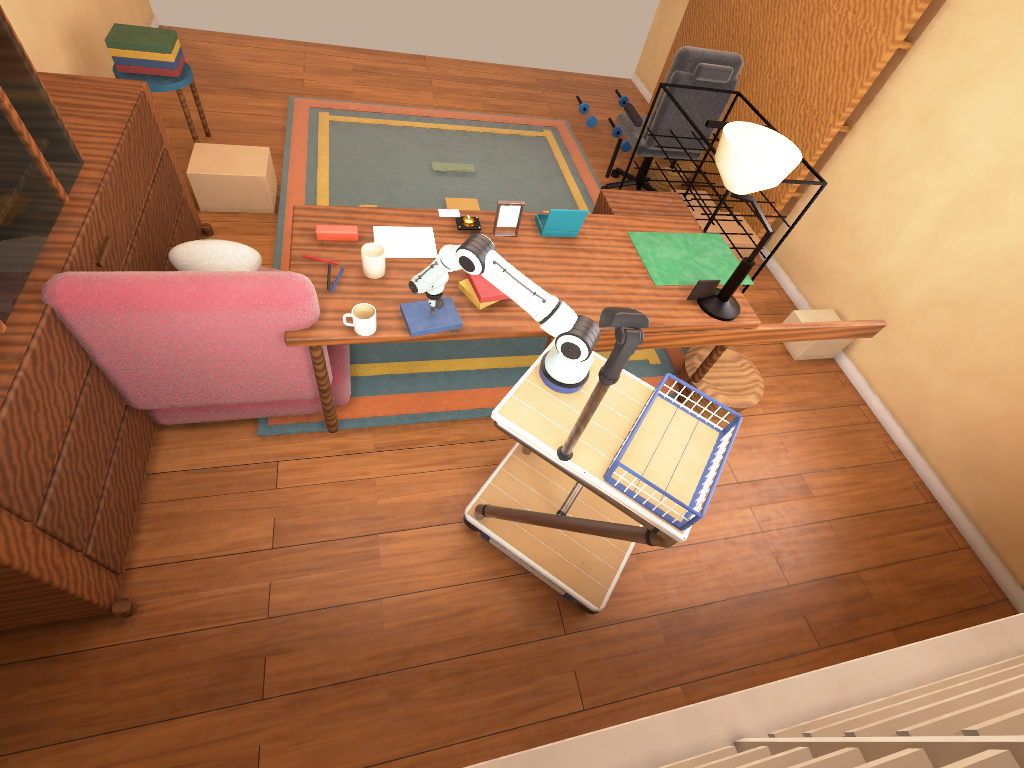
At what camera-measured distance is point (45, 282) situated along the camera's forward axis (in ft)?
5.403

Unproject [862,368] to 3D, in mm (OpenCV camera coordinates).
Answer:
(2412, -107, 3350)

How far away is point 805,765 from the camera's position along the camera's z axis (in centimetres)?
71.4

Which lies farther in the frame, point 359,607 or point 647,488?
point 359,607

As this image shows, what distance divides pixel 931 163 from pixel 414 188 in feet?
11.012

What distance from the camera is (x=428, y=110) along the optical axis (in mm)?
4502

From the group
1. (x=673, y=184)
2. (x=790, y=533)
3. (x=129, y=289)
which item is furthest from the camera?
(x=673, y=184)

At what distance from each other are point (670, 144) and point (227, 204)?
3177 millimetres

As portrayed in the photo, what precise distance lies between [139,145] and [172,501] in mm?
1669

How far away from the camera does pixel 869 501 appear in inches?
111.62

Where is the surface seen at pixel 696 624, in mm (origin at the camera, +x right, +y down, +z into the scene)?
(850, 1109, 2244)

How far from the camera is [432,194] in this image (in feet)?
12.367

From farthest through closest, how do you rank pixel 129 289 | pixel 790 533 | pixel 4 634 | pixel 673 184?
pixel 673 184 > pixel 790 533 > pixel 4 634 > pixel 129 289

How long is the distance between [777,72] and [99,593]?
5.037 metres

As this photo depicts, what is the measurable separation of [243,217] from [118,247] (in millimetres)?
1361

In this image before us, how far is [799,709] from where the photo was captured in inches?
44.68

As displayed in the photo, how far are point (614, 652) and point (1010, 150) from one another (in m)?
3.208

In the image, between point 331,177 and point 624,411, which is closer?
point 624,411

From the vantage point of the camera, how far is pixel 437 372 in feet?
9.133

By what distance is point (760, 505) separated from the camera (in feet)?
8.805

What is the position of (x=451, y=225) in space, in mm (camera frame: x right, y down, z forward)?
(-302, -791, 2430)

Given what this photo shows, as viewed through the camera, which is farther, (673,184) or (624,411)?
(673,184)

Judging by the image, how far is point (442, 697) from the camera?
190.2cm
